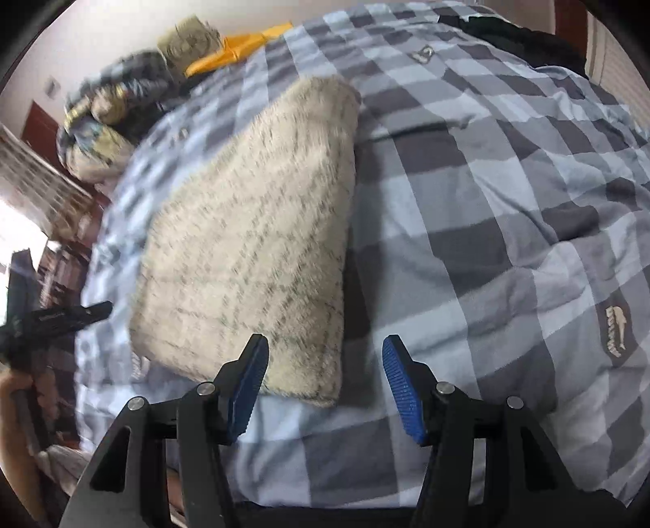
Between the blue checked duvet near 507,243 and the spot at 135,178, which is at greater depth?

the spot at 135,178

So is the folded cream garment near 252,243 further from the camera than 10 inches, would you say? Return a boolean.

false

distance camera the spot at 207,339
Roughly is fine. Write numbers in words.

six inches

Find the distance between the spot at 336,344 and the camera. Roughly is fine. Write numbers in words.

six inches

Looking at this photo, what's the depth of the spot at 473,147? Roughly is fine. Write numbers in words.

seven inches

